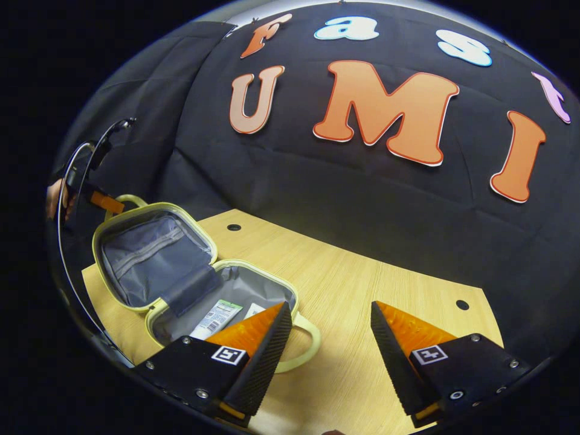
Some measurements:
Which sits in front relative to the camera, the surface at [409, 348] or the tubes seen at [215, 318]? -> surface at [409, 348]
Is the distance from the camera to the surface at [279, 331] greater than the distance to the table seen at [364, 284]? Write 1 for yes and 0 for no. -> 0
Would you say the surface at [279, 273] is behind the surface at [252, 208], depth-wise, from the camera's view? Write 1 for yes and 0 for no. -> 0
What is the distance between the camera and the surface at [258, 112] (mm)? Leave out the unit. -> 601
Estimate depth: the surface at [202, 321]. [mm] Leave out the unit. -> 279
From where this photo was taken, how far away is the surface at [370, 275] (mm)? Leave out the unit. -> 511
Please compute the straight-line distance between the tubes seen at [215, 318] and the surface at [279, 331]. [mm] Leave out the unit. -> 250
